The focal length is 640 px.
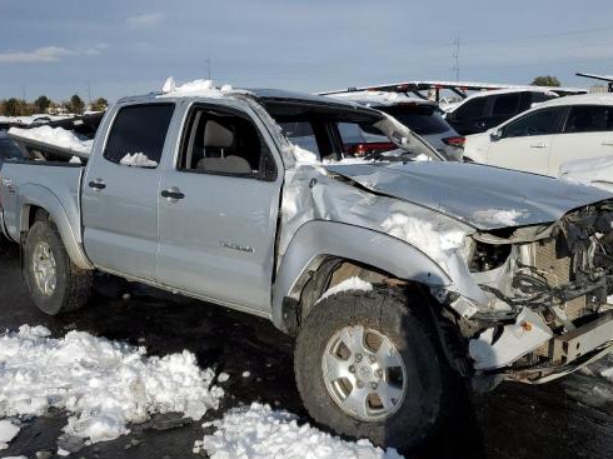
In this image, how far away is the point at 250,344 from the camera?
16.5ft

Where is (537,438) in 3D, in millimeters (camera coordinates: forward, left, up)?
(3522, -1296, -1173)

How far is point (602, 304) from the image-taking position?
3.60 m

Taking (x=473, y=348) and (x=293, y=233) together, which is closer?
(x=473, y=348)

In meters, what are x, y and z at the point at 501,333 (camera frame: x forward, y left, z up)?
(2.99, -0.92, -0.49)

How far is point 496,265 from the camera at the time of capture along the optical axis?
3.26 meters

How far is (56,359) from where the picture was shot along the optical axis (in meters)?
4.52

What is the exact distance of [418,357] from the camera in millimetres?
3091

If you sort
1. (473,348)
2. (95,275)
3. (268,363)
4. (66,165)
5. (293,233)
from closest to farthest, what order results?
(473,348) → (293,233) → (268,363) → (66,165) → (95,275)

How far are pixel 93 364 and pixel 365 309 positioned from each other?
2221 mm

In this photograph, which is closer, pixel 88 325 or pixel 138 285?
pixel 88 325

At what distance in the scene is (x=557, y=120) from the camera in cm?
1006

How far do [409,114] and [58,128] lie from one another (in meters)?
5.70

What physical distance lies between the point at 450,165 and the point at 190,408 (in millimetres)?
2338

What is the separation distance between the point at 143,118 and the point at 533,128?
7.37m

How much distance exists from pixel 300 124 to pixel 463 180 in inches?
66.9

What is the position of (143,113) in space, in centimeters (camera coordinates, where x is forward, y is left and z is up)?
(494, 123, 88)

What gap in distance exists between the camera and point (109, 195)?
495cm

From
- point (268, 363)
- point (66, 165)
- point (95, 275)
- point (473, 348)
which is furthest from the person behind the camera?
point (95, 275)

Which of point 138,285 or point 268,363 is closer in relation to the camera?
point 268,363

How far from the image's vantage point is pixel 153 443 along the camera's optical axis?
3503mm

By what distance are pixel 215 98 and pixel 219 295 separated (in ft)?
4.33

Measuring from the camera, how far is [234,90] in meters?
4.42
